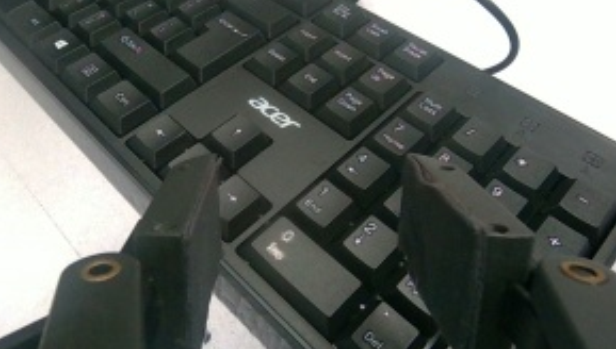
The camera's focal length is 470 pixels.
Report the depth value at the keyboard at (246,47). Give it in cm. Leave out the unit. 19.0
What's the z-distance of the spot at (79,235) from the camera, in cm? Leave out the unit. 15.4
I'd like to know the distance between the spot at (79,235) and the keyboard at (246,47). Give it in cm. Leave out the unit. 9.8
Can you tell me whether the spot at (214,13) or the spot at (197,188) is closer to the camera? spot at (197,188)
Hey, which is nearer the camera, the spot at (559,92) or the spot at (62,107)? spot at (62,107)
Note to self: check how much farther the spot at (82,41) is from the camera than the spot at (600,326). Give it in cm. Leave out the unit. 13.7
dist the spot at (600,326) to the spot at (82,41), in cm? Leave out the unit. 20.8
